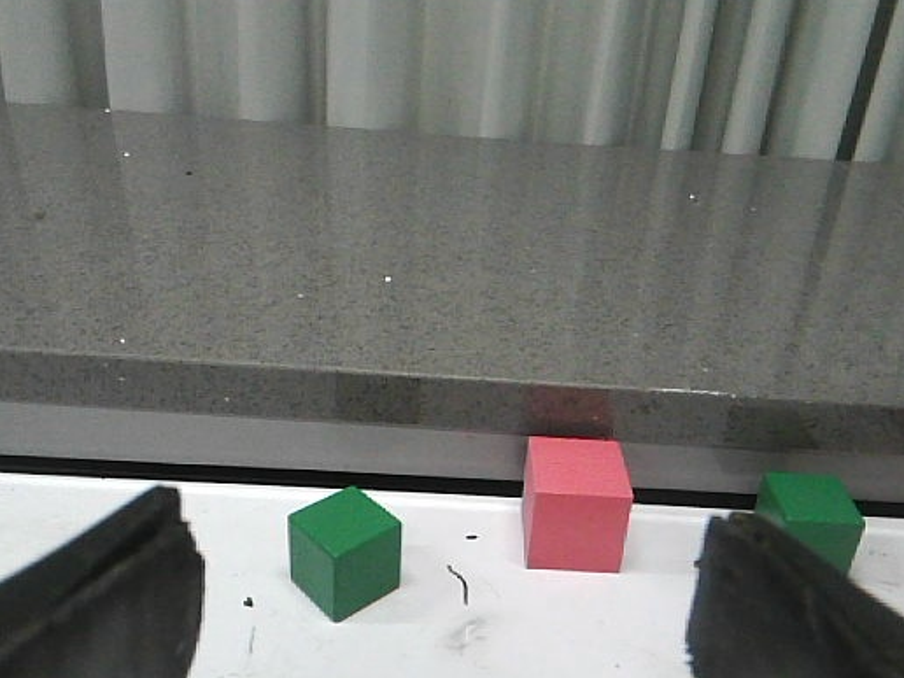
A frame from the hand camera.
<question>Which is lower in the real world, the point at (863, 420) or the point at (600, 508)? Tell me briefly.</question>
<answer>The one that's lower is the point at (600, 508).</answer>
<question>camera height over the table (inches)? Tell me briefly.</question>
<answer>The lens's height over the table is 14.9 inches.</answer>
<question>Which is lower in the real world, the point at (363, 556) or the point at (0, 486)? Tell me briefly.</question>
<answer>The one that's lower is the point at (0, 486).</answer>
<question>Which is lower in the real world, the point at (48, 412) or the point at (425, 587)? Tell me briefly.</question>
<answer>Of the point at (48, 412) and the point at (425, 587), the point at (425, 587) is lower.</answer>
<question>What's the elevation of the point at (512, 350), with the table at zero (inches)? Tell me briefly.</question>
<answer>Relative to the table, the height of the point at (512, 350) is 3.7 inches.</answer>
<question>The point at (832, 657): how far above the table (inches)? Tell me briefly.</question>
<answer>Relative to the table, the height of the point at (832, 657) is 12.5 inches.</answer>
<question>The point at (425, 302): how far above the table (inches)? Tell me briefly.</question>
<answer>The point at (425, 302) is 3.7 inches above the table.</answer>
